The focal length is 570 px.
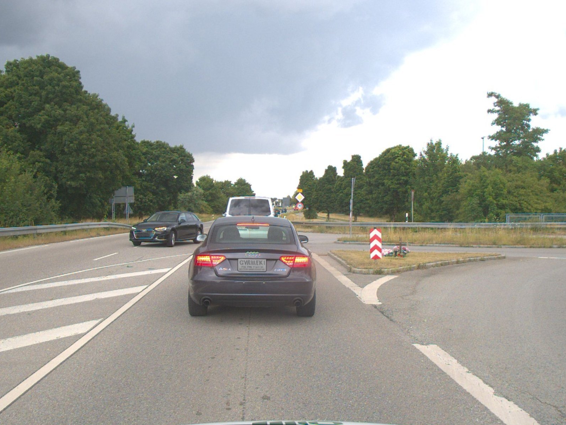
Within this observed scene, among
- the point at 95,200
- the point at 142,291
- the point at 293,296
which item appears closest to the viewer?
the point at 293,296

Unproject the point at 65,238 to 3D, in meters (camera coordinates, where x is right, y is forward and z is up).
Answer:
(-10.22, 26.61, -1.19)

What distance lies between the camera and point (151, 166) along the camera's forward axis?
72.6 metres

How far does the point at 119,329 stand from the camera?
7.21 m

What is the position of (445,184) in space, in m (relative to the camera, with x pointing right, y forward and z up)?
(14.40, 51.16, 2.35)

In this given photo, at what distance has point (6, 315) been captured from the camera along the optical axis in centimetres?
804

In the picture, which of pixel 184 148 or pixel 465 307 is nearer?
pixel 465 307

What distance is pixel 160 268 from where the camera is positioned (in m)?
14.5

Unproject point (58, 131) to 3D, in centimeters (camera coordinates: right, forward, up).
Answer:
(-1501, 3770, 517)

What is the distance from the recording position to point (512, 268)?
1579 cm

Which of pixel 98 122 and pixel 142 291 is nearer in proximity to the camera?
pixel 142 291

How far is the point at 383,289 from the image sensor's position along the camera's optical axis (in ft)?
36.6

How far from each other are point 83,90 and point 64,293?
132ft

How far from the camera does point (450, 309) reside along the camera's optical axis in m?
9.06

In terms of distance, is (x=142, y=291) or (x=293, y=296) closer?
(x=293, y=296)

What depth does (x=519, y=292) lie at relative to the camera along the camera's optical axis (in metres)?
11.0

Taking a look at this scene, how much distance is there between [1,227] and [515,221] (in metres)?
29.3

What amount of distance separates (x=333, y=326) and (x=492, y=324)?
2177 mm

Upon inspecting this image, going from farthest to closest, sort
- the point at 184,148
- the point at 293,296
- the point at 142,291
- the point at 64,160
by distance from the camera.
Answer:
1. the point at 184,148
2. the point at 64,160
3. the point at 142,291
4. the point at 293,296

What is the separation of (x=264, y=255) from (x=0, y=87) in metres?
40.6

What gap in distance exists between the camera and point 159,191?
7199 centimetres

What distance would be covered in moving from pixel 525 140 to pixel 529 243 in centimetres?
1893

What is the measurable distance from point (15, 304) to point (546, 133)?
1719 inches
